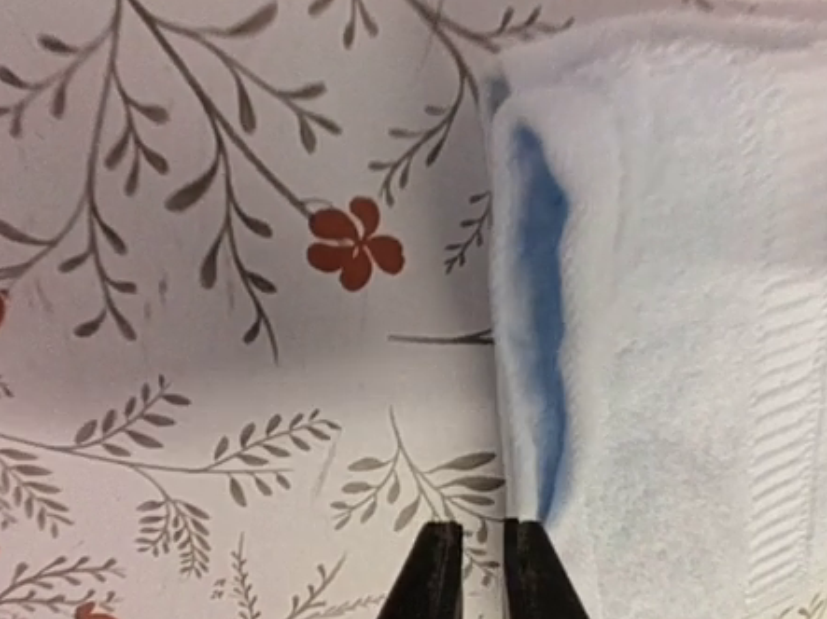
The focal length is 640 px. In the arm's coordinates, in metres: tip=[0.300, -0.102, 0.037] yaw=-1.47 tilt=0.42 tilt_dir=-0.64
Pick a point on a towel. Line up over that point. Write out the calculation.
Towel: pixel (788, 247)
Going straight down, the gripper lands at: (429, 439)
Error right in the picture ≈ 0.088 m
Error up in the picture ≈ 0.038 m
Picture right, in the arm's axes = (cos(yaw), sin(yaw)) = (cos(-1.47), sin(-1.47)) = (0.101, -0.995)
Picture up, in the arm's axes = (-sin(yaw), cos(yaw)) = (0.995, 0.101)
Move = error right * picture right + error up * picture up = 0.088 * (0.101, -0.995) + 0.038 * (0.995, 0.101) = (0.047, -0.084) m
New position = tip + move = (0.300, -0.102) + (0.047, -0.084) = (0.347, -0.186) m
Distance to move = sqrt(0.047^2 + (-0.084)^2) = 0.096 m
Lined up before the move (within 0.02 m)? 0.096 >= 0.02, so no
